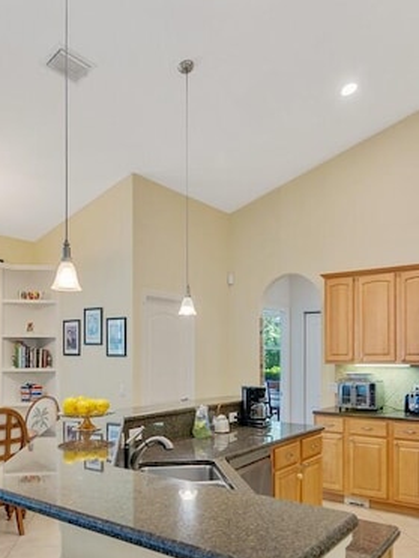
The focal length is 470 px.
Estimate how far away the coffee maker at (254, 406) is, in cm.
369.1
